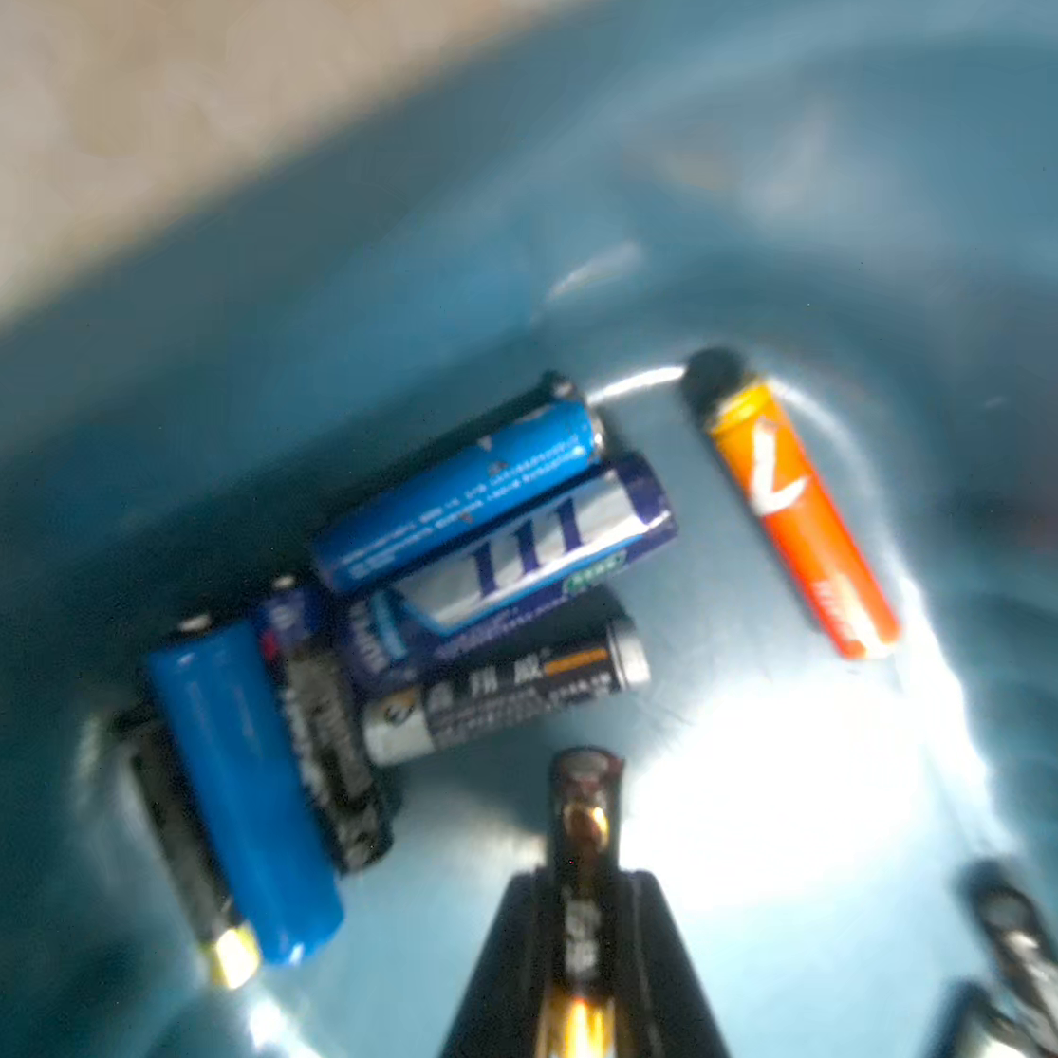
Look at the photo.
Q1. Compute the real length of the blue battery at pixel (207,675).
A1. 1.8 inches

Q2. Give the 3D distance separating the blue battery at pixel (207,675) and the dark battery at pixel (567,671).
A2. 1.9 inches

